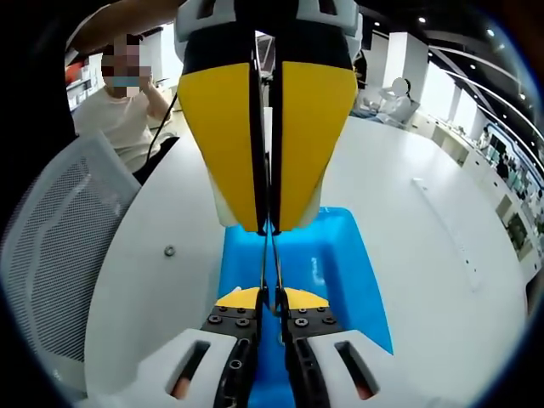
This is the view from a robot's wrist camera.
Tell me the distance from the camera to the surface at (407, 184). Answer: 31.5 centimetres.
What depth would a depth sensor at the camera report for the surface at (252, 252)? Answer: 19.0 centimetres.
distance from camera to the surface at (220, 255)? Answer: 18.9 centimetres.
So how far is the surface at (396, 312) from the surface at (212, 215)? Answer: 25.8 centimetres.
Compared with the surface at (355, 348), is the surface at (396, 312) closer to the camera? Answer: No.
Where along the depth axis is the surface at (212, 215), counting from the camera? Answer: 22.9 centimetres.
